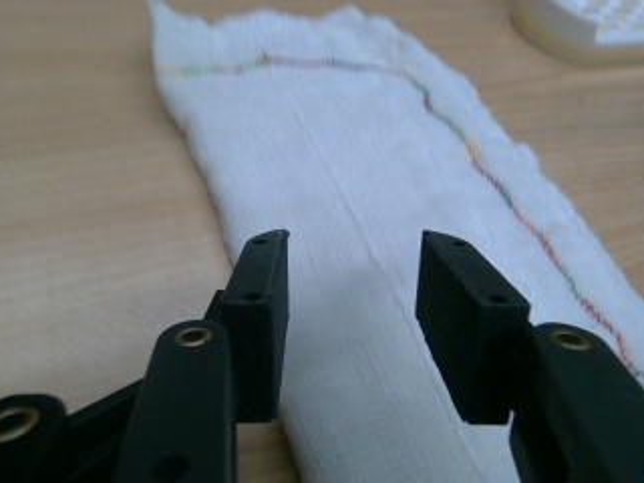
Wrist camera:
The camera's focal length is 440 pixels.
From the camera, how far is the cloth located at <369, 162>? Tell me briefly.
The cloth located at <369, 162> appears at a camera distance of 17.9 centimeters.

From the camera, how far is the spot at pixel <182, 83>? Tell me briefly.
The spot at pixel <182, 83> appears at a camera distance of 17.8 centimeters.

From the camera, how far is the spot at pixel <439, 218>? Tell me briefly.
The spot at pixel <439, 218> appears at a camera distance of 17.1 centimeters.

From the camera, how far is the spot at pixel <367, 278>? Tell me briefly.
The spot at pixel <367, 278> appears at a camera distance of 14.8 centimeters.

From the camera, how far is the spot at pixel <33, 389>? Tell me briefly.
The spot at pixel <33, 389> appears at a camera distance of 11.0 centimeters.

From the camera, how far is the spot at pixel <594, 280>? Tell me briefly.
The spot at pixel <594, 280> appears at a camera distance of 17.1 centimeters.

